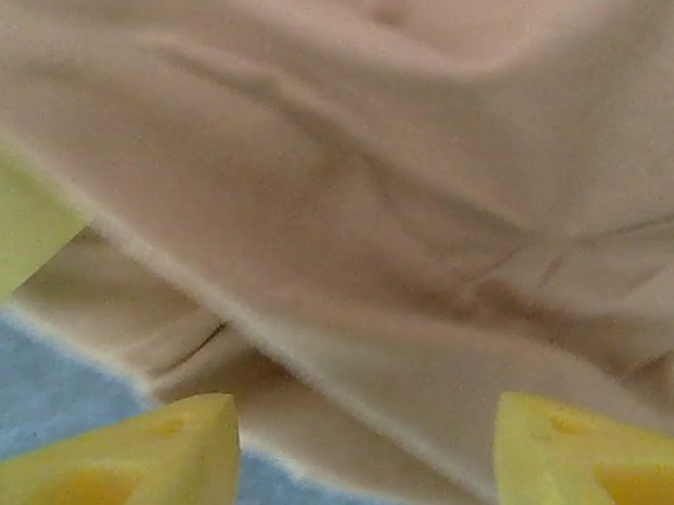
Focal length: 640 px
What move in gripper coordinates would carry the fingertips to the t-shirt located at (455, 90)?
Right: 1.5 cm, up: 3.9 cm, forward: 3.6 cm
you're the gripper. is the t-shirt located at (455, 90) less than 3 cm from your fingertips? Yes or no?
No
